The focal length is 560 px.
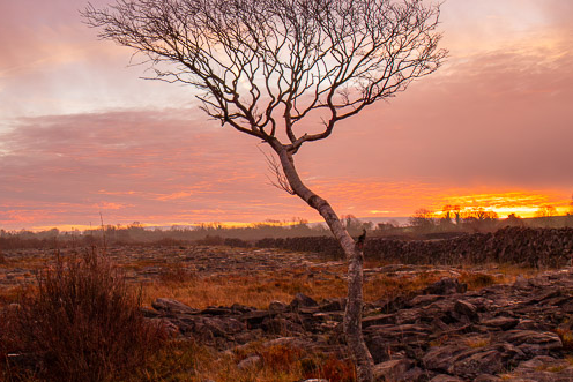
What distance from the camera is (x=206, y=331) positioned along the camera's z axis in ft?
46.9

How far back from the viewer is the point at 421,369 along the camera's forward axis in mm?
11376

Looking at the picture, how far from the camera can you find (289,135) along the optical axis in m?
9.37

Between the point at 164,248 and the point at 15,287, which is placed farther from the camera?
the point at 164,248

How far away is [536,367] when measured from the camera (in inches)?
416

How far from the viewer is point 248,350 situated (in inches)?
502

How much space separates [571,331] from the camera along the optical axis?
1291 centimetres

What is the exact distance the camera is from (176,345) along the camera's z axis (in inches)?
497

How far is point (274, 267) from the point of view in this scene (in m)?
38.4

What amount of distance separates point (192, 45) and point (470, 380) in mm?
7236

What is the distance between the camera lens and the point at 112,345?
31.7 ft

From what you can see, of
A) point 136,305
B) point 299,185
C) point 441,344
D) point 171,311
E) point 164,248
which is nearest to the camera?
point 299,185

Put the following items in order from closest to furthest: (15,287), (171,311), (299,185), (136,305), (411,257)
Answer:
(299,185), (136,305), (171,311), (15,287), (411,257)

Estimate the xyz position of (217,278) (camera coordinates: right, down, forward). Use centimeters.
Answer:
(-382, 454, 3009)

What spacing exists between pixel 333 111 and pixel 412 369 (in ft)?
16.3

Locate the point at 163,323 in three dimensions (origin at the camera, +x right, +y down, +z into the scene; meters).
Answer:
(-2.90, 3.03, 13.05)

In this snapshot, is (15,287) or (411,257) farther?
(411,257)

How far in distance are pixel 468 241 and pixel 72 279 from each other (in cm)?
3253

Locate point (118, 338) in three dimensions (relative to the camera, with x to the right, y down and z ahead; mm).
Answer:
(-3000, 2596, 9873)

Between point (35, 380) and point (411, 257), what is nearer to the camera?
point (35, 380)

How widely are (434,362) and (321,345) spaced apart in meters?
2.60

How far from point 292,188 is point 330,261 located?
35.3 metres

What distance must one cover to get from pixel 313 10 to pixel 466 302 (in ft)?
29.8
